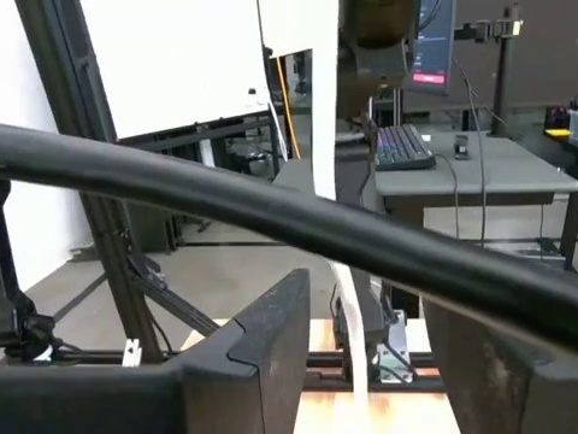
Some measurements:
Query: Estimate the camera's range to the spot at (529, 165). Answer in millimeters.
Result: 931 mm.
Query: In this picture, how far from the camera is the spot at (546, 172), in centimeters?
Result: I'd say 87.3 cm.
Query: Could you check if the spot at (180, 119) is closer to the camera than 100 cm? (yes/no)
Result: no
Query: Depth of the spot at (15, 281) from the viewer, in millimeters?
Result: Approximately 720 mm.
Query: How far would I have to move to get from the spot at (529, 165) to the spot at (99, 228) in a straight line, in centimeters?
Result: That's roughly 96.2 cm.
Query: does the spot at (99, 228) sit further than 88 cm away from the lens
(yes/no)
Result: no
